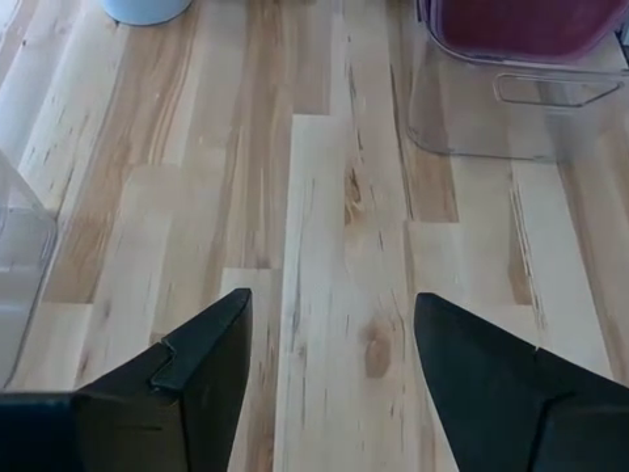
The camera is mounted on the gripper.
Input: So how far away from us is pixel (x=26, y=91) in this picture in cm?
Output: Approx. 37.6 centimeters.
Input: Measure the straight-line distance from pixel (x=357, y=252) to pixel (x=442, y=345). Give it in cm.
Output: Approx. 22.8 centimeters.
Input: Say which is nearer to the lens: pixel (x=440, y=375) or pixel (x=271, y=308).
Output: Pixel (x=440, y=375).
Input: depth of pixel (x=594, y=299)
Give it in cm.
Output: Approx. 30.5 centimeters.
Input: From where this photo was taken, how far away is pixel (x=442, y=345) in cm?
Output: Approx. 8.9 centimeters.
